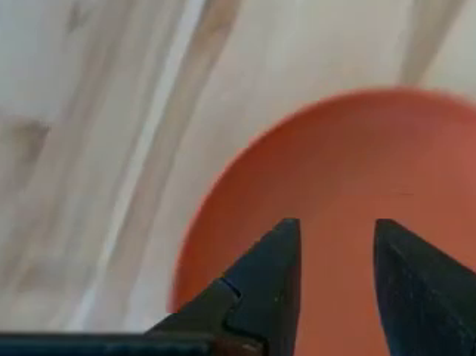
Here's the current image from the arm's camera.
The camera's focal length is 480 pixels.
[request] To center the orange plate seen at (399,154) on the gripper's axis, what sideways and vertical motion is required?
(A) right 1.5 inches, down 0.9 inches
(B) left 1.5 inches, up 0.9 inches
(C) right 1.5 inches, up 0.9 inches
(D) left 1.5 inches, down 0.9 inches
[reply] A
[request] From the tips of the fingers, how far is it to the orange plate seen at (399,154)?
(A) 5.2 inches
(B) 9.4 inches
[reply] A
